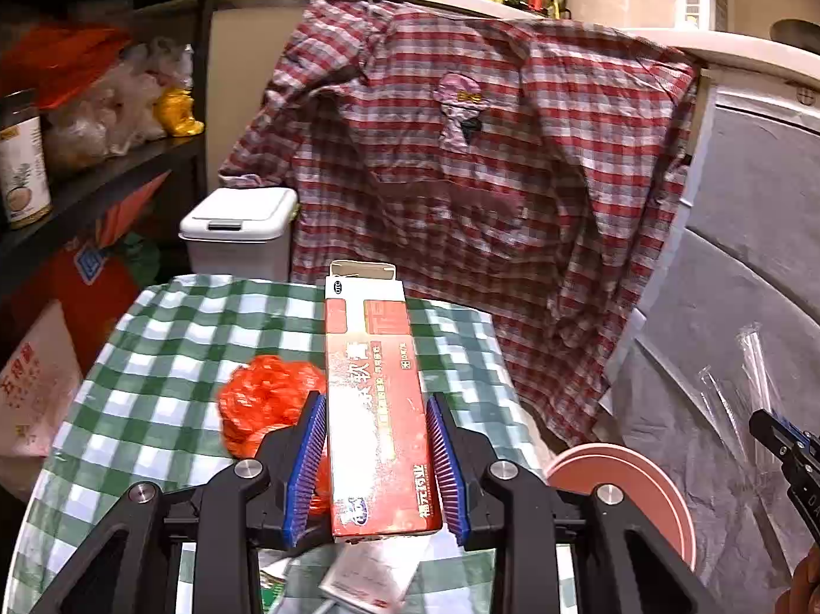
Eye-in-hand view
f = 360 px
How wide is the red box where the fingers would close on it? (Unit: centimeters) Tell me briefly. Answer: It's about 3 centimeters across.
